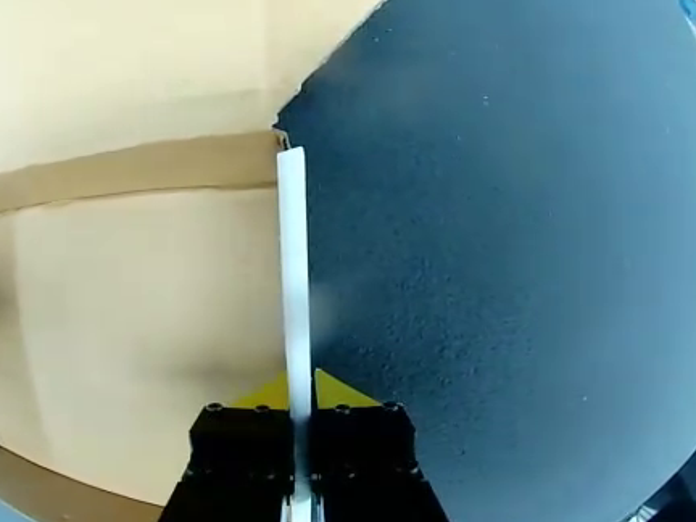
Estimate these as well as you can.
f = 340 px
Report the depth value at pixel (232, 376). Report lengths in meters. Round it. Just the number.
0.10
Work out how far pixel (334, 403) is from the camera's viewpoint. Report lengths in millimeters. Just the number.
80
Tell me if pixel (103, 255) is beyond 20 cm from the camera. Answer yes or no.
No
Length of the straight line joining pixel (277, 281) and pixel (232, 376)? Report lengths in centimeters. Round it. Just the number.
4
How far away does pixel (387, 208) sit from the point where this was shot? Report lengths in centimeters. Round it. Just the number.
11
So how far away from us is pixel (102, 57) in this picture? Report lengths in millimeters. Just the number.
91
